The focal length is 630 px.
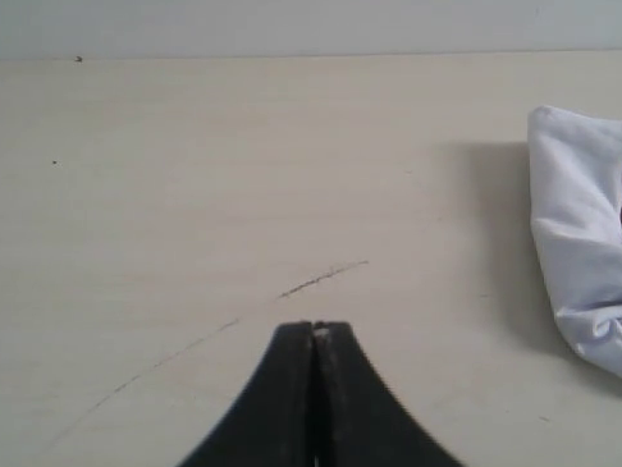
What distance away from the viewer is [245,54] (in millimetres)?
668

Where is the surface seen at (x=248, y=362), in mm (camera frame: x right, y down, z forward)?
(-33, 69, 342)

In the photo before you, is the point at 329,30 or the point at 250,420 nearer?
the point at 250,420

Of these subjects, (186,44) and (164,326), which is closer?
(164,326)

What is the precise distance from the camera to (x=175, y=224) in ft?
1.442

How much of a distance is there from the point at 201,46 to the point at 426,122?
266 mm

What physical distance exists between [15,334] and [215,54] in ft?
1.312

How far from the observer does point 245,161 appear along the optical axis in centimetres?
50.2

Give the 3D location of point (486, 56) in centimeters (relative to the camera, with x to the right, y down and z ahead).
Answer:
(18.5, -18.6, 65.8)

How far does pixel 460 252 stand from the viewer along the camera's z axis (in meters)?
0.408

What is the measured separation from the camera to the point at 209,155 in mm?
511

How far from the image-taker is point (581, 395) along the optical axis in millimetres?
322

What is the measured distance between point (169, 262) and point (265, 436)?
0.339 meters

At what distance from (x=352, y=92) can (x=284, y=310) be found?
294 millimetres

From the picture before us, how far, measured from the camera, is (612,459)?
295 mm

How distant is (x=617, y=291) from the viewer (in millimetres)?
346

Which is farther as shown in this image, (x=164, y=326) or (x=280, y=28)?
(x=280, y=28)
